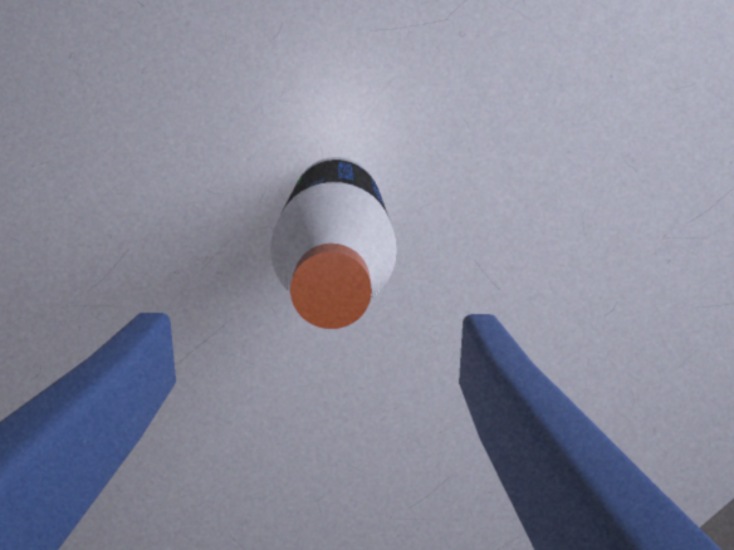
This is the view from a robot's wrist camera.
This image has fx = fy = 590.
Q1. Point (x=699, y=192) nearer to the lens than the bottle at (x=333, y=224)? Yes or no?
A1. no

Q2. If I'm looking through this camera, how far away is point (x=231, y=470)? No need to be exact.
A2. Estimated at 0.45 metres.

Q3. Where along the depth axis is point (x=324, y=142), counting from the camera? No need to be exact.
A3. Estimated at 0.38 metres.

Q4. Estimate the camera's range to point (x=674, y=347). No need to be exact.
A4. That's 0.43 metres.

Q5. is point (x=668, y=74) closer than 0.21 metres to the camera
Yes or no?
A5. no

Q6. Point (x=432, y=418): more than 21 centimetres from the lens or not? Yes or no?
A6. yes

